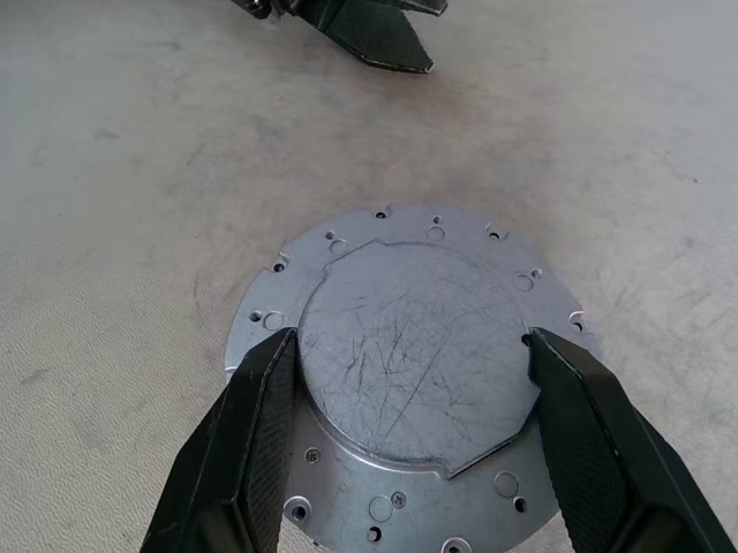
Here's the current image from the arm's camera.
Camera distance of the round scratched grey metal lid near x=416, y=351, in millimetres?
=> ~102 millimetres
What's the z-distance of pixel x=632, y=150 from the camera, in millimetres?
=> ~192 millimetres
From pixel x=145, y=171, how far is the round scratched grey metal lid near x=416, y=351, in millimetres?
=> ~151 millimetres
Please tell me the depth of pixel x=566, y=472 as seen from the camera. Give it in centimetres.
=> ~8.1 centimetres
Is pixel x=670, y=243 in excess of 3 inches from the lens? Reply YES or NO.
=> YES
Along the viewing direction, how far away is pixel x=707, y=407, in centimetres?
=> ~13.3 centimetres
